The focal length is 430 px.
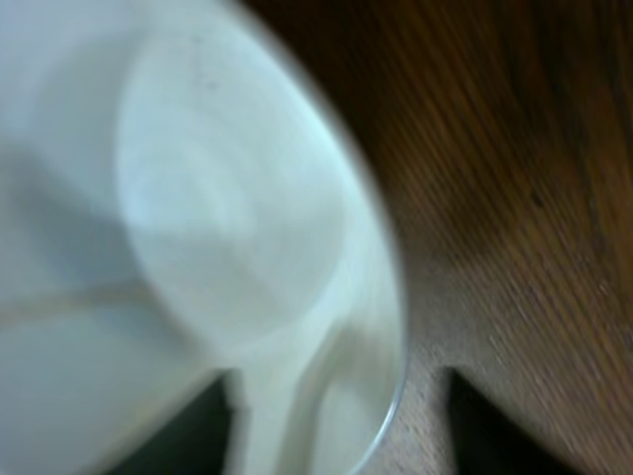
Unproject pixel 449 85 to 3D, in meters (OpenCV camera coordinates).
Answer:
(0.029, -0.033, 0.092)

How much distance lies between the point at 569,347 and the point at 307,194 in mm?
83

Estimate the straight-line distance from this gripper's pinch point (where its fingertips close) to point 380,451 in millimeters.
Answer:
69

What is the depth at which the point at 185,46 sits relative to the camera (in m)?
0.100

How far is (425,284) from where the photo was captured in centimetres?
11.5

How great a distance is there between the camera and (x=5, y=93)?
4.55 inches

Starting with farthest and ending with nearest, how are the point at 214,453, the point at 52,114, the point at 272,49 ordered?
the point at 52,114 → the point at 272,49 → the point at 214,453

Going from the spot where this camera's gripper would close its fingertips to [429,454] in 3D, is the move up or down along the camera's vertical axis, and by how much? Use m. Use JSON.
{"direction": "down", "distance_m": 0.040}

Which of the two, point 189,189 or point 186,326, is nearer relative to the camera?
point 189,189

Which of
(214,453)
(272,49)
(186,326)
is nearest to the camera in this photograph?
(214,453)

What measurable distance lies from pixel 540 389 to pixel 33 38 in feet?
0.539

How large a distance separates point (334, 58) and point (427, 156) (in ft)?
0.101

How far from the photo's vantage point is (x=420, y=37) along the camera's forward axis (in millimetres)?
89

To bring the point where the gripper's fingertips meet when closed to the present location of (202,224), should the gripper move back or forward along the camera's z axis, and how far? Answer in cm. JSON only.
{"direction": "forward", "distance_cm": 2.5}

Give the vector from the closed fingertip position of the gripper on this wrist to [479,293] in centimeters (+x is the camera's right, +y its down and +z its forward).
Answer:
(3.9, -1.9, 1.8)

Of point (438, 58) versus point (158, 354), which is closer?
point (438, 58)

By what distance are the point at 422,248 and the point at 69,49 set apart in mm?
100

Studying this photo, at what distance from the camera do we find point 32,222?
0.129 m

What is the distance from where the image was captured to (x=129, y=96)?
0.109 metres

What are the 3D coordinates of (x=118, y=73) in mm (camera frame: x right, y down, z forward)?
(-48, -40, 107)

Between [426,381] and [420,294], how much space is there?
3.2 cm

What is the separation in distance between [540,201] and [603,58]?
0.032 m

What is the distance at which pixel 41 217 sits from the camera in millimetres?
129

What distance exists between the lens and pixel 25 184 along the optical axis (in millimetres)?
126

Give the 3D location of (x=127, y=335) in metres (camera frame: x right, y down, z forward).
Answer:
(-0.059, 0.031, 0.136)

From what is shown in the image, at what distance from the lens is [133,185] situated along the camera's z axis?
0.120 metres
